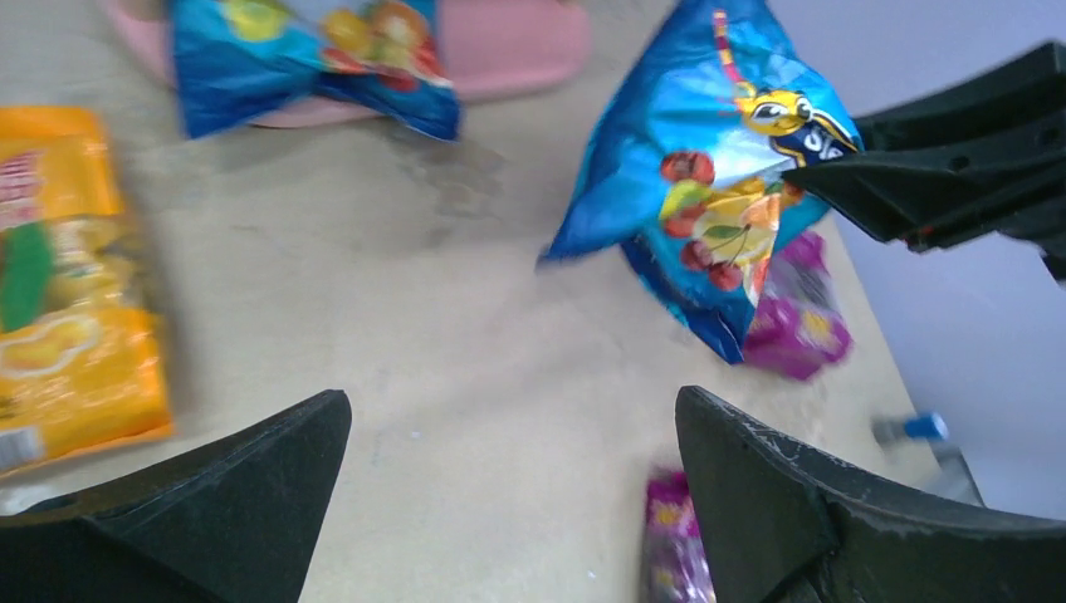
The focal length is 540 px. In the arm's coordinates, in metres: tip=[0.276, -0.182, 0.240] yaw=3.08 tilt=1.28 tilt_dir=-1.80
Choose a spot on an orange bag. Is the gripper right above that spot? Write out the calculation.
Orange bag: at (83, 392)
Going straight down, the gripper lands at: (349, 476)
Gap right in the image ≈ -0.127 m
Gap up in the image ≈ 0.021 m
Image right, in the arm's axes = (cos(yaw), sin(yaw)) = (cos(3.08), sin(3.08)) = (-0.998, 0.062)
Image up, in the arm's axes = (-sin(yaw), cos(yaw)) = (-0.062, -0.998)
Move = gap right * image right + gap up * image up = -0.127 * (-0.998, 0.062) + 0.021 * (-0.062, -0.998) = (0.125, -0.029) m
New position = tip + move = (0.276, -0.182) + (0.125, -0.029) = (0.401, -0.211) m
Distance to move = sqrt(0.125^2 + (-0.029)^2) = 0.128 m
Lined up (within 0.02 m)? 0.128 >= 0.02, so no
